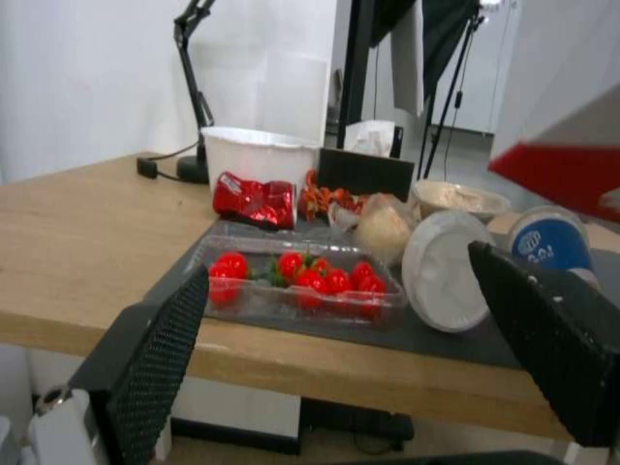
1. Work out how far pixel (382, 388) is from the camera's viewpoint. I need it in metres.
0.231 metres
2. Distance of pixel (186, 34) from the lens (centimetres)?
68.2 centimetres
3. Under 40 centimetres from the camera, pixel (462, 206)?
no
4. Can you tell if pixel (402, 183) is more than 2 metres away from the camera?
no
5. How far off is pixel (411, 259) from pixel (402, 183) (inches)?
18.9 inches
